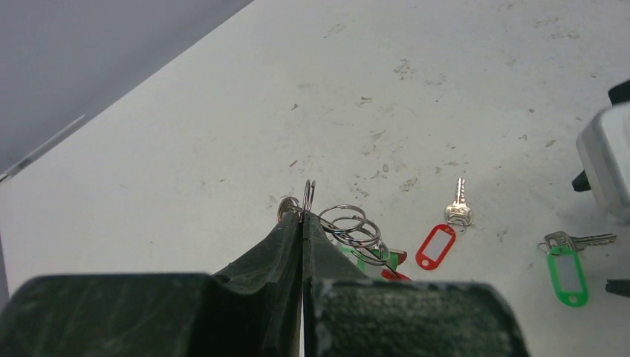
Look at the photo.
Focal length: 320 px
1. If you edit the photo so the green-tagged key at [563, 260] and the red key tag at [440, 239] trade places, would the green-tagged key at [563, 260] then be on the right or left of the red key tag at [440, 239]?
left
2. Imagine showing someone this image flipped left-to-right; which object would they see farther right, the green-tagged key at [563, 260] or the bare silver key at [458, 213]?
the bare silver key
